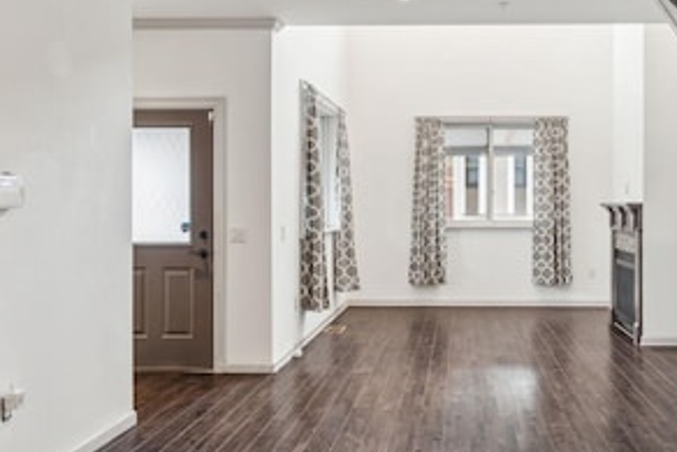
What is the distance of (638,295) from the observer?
21.3ft

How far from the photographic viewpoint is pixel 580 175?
8.89 meters

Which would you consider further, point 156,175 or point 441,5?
point 156,175

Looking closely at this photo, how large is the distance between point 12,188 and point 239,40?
274 cm

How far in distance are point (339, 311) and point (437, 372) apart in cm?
308

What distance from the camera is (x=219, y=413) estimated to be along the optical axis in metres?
4.77

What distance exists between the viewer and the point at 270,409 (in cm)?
482

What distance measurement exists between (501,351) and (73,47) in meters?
4.33

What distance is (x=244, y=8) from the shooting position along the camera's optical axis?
17.3ft

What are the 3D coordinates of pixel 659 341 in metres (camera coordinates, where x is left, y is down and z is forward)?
(-3.00, 1.08, 6.40)

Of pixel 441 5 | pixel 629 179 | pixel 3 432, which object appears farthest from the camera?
pixel 629 179

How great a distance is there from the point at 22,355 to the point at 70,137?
1.09m

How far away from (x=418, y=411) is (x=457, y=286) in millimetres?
4690

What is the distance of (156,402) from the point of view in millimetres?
5113

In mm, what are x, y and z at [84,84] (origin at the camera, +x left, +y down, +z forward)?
(1281, -733, 3973)

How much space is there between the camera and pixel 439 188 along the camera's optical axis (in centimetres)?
904

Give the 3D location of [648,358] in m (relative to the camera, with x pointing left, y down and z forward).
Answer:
(-2.68, 1.14, 5.96)

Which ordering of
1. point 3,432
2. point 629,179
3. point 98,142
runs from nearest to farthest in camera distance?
point 3,432 < point 98,142 < point 629,179

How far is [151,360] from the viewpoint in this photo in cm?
599

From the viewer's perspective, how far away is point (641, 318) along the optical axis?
6470 mm

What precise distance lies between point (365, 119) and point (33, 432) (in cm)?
646

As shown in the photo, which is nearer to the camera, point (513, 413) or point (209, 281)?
point (513, 413)

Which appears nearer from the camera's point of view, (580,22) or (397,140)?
(580,22)
